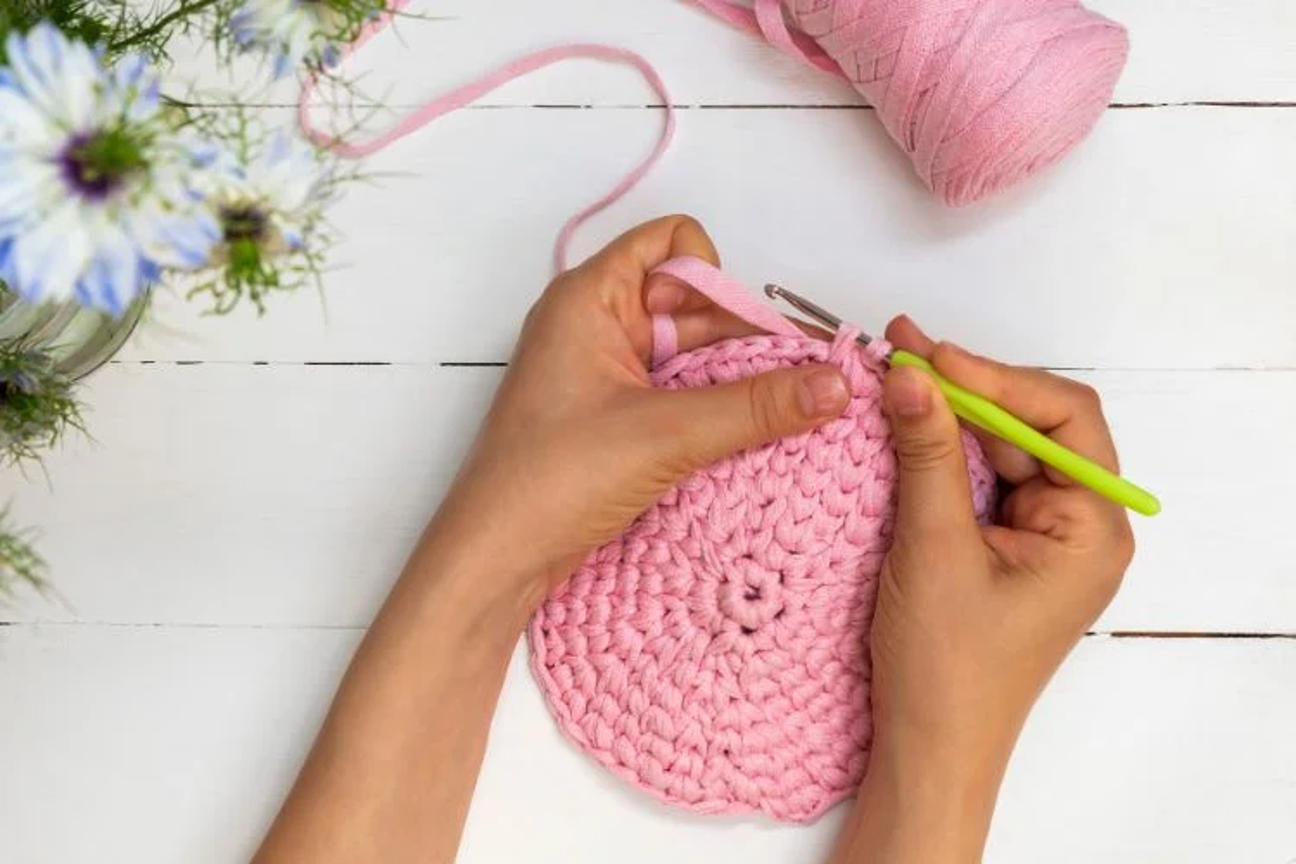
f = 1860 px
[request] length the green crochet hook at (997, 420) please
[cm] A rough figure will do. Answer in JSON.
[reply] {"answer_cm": 14}
